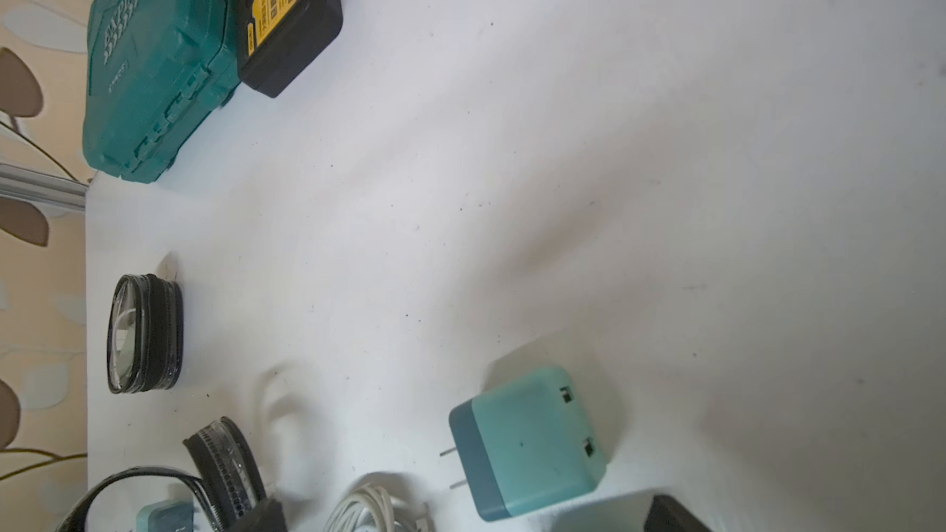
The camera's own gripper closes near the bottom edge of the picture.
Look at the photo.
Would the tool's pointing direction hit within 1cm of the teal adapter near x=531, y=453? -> No.
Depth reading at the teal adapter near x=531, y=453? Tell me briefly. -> Around 12.4cm.
